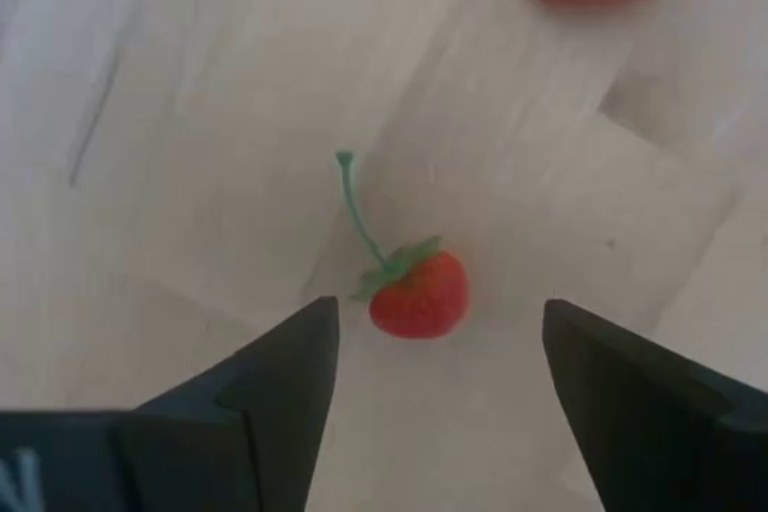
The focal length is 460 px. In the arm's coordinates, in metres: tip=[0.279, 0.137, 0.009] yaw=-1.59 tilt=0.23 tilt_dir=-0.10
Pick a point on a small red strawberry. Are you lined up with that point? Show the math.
Small red strawberry: pixel (418, 293)
Where the gripper would land: (433, 323)
Error right in the picture ≈ -0.004 m
Error up in the picture ≈ 0.008 m
Picture right, in the arm's axes = (cos(yaw), sin(yaw)) = (cos(-1.59), sin(-1.59)) = (-0.019, -1.000)
Picture up, in the arm's axes = (-sin(yaw), cos(yaw)) = (1.000, -0.019)
Move = error right × picture right + error up × picture up = -0.004 × (-0.019, -1.000) + 0.008 × (1.000, -0.019) = (0.008, 0.004) m
New position = tip + move = (0.279, 0.137) + (0.008, 0.004) = (0.287, 0.141) m
Distance to move = √(0.008² + 0.004²) = 0.009 m
Lined up (within 0.02 m)? 0.009 < 0.02, so yes
